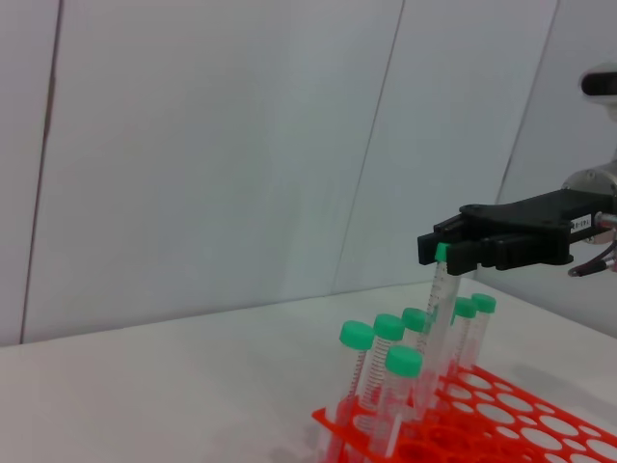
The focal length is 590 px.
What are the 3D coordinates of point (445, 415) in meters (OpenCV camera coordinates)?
(0.103, 0.130, 0.424)

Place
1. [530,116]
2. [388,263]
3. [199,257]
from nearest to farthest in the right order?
[199,257]
[388,263]
[530,116]

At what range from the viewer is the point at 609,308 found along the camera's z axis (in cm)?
89.8

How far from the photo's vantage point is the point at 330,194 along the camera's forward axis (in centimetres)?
70.8

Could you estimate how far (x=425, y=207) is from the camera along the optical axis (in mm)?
863

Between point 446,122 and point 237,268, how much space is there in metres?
0.378

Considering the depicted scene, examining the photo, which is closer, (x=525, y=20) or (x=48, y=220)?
(x=48, y=220)

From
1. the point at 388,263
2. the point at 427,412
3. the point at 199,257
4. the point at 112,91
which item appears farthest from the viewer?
the point at 388,263

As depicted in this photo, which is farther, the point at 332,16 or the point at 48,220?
the point at 332,16

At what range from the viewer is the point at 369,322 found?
2.346ft

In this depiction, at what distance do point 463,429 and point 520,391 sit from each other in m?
0.104

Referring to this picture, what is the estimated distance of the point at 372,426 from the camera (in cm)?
36.0

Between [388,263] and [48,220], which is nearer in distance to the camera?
[48,220]

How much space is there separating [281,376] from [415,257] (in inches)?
16.32

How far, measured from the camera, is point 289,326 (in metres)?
0.648

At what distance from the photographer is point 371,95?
696mm

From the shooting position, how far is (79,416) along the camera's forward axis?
1.365 feet

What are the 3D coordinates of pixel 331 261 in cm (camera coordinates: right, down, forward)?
(3.8, 3.6, 75.5)

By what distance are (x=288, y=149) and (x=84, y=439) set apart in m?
0.357

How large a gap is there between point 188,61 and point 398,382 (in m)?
0.333

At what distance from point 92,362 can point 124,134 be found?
192 mm

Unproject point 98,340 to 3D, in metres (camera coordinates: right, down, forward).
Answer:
(-0.180, 0.095, 0.525)

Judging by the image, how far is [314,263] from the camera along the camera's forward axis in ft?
2.407
